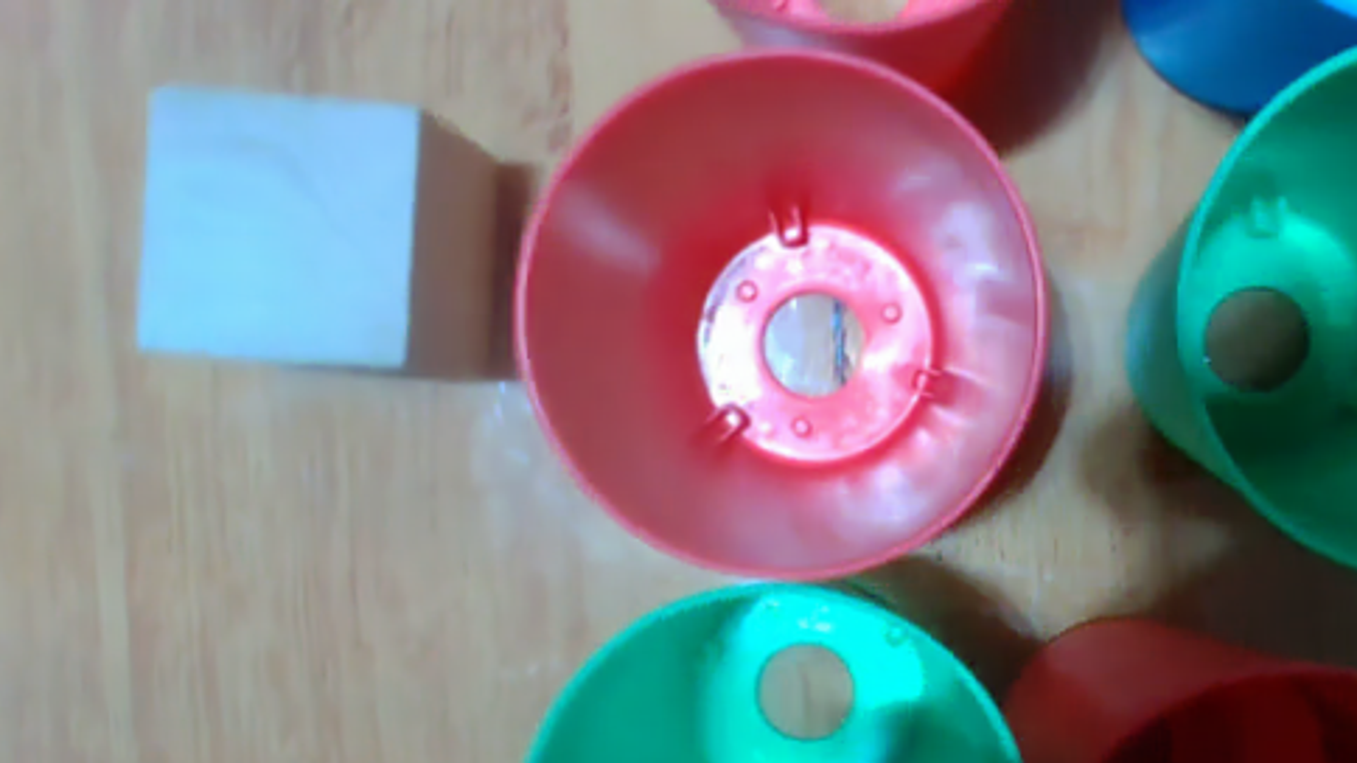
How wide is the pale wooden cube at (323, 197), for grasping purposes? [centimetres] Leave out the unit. 4.6
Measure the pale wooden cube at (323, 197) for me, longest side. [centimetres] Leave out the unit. 6.4
